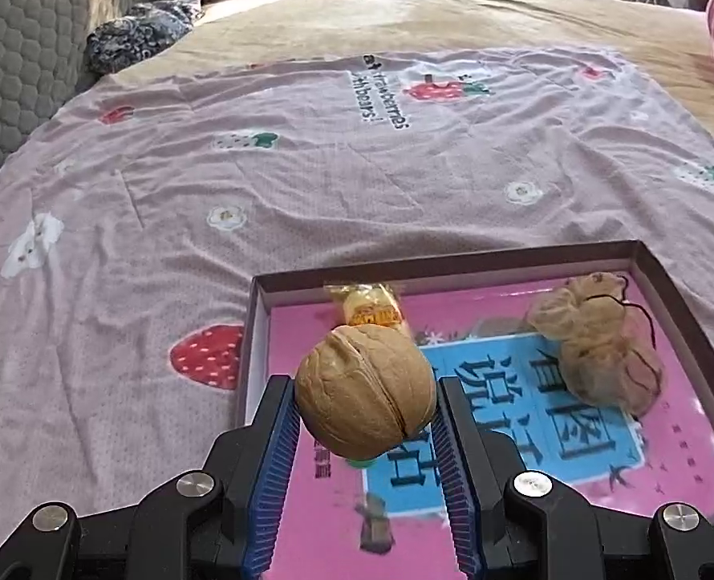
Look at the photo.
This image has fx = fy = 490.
yellow wrapped candy position in the image ... (x=368, y=306)
strawberry sheet pixel ... (x=153, y=210)
shallow box (x, y) ... (x=709, y=363)
